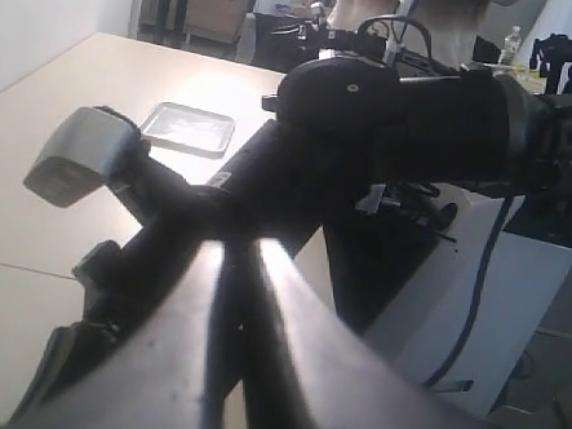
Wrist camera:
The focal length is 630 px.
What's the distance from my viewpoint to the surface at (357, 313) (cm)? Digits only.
107.7
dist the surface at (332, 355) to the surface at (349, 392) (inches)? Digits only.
0.4
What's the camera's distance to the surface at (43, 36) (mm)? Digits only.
1251
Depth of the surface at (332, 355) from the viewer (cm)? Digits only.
7.9
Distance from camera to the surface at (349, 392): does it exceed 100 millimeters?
no
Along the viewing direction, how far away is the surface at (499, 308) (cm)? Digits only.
109.4
